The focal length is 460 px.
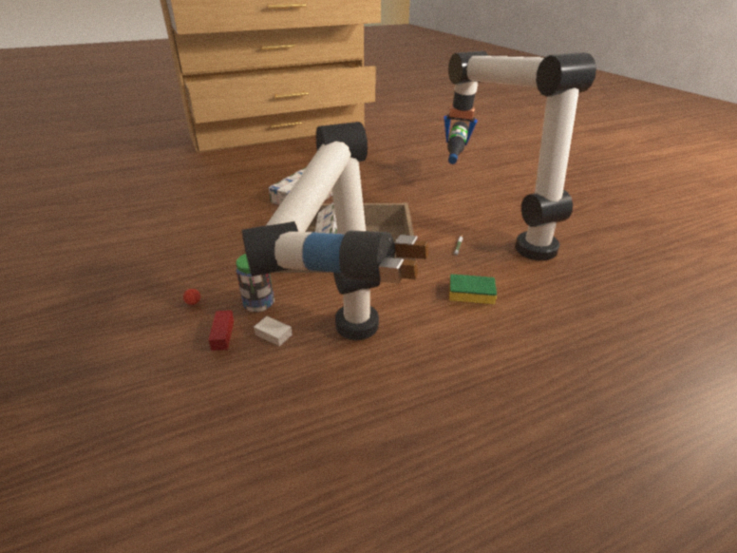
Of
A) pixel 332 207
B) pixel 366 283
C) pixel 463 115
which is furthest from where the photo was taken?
pixel 463 115

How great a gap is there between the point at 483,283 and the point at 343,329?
37.7cm

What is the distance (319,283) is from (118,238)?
0.667 m

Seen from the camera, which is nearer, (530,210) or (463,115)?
(530,210)

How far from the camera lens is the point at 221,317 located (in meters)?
1.030

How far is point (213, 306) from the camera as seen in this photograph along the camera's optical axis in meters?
1.115

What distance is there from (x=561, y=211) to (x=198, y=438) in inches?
39.86

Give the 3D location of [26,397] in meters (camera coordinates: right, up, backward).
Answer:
(-0.661, -0.234, -0.885)

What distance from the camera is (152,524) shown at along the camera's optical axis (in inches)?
27.13

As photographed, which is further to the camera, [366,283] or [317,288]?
[317,288]

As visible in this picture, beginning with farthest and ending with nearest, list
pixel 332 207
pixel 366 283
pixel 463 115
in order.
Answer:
pixel 463 115
pixel 332 207
pixel 366 283

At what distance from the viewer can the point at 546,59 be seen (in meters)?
1.075

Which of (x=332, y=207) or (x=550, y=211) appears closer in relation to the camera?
(x=550, y=211)

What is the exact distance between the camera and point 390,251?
0.656 m

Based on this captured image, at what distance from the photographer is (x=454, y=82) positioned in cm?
144.2

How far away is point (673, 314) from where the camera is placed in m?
1.095

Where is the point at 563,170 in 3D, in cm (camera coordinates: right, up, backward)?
(49.5, 26.8, -117.3)

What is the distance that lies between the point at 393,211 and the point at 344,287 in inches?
21.39

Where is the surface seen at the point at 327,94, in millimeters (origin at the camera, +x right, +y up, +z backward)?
(-172, 756, -1918)

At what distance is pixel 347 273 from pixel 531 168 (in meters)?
1.418

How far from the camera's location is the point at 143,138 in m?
2.122

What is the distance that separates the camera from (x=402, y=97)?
271.6 cm

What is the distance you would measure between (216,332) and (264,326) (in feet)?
0.337
